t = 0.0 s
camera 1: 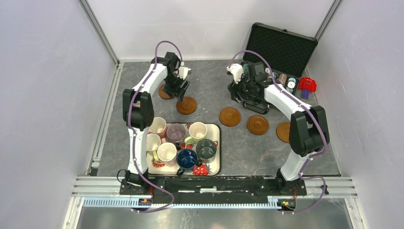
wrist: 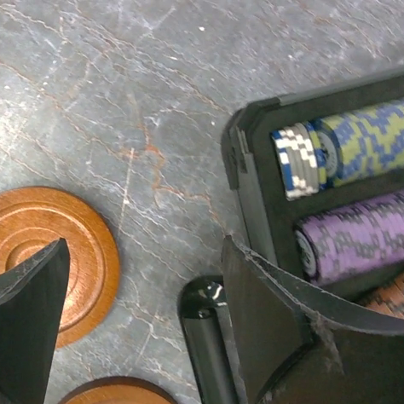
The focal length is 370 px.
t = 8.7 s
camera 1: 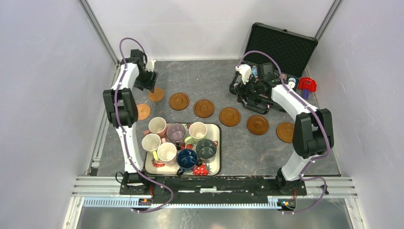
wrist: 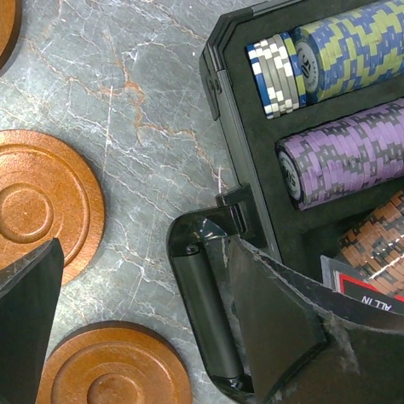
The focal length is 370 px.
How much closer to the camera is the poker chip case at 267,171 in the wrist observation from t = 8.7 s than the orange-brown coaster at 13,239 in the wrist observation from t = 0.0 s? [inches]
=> 1.7
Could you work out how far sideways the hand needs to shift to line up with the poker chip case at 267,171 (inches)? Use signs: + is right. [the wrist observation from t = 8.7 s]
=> +2.6
